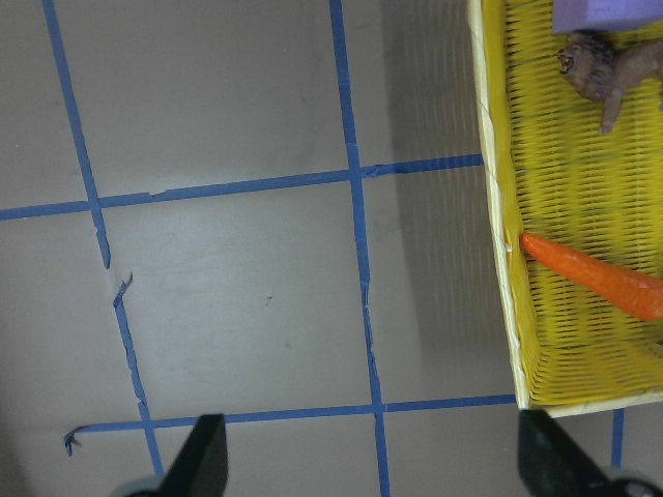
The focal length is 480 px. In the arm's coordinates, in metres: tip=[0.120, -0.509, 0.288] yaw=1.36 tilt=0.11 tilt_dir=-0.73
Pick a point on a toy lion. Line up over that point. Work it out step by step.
Toy lion: pixel (602, 72)
Spot straight below the gripper: (365, 250)
Offset right in the image ~ 0.177 m
Offset up in the image ~ 0.142 m
Image right, in the arm's axes = (cos(yaw), sin(yaw)) = (cos(1.36), sin(1.36)) = (0.209, 0.978)
Image up, in the arm's axes = (-sin(yaw), cos(yaw)) = (-0.978, 0.209)
Move = offset right * image right + offset up * image up = 0.177 * (0.209, 0.978) + 0.142 * (-0.978, 0.209) = (-0.102, 0.203) m
Goal = tip + move = (0.120, -0.509) + (-0.102, 0.203) = (0.018, -0.306) m
Distance to move = sqrt((-0.102)**2 + 0.203**2) = 0.227 m
Lined up before the move (within 0.02 m)? 0.227 >= 0.02, so no
